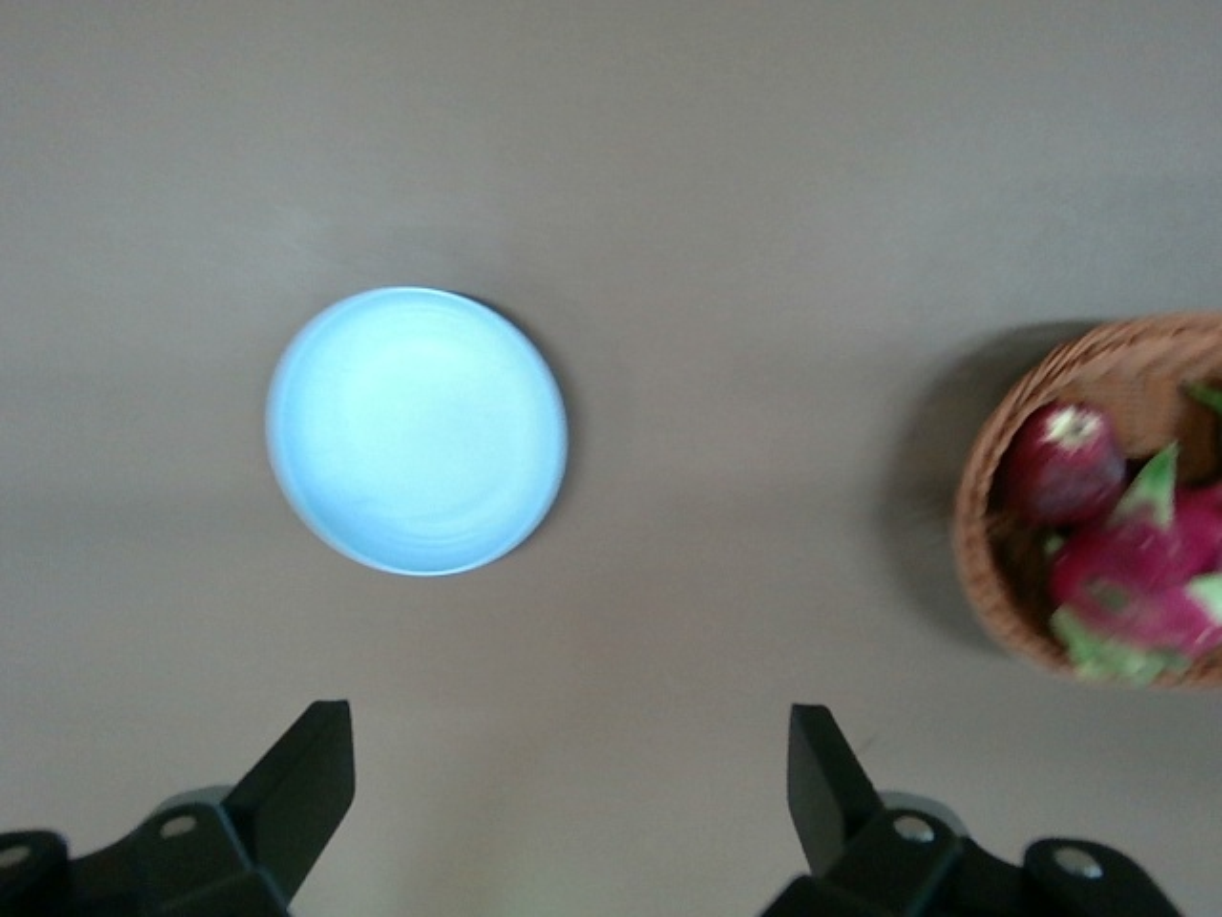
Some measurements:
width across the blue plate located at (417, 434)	20.2 cm
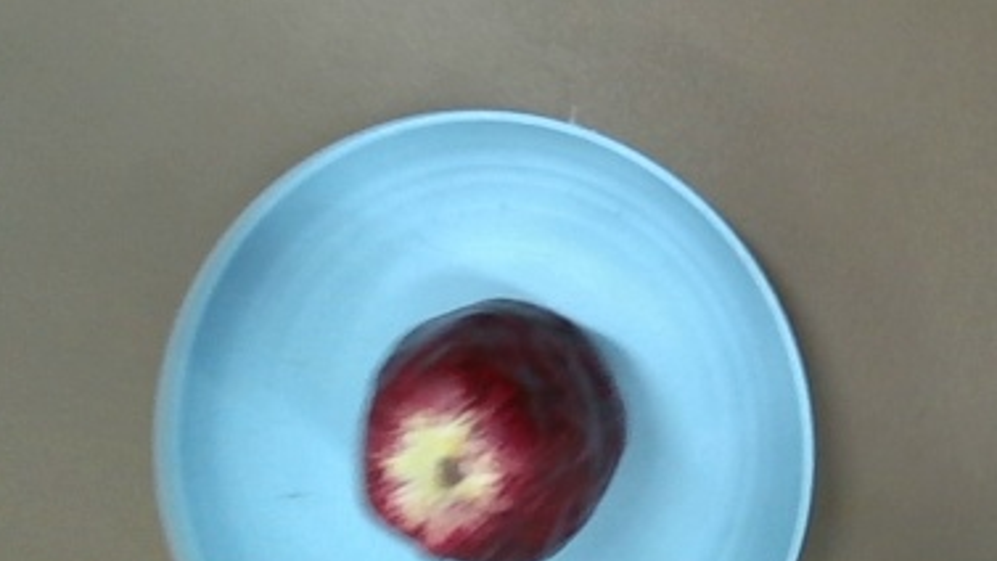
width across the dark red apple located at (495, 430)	6.4 cm
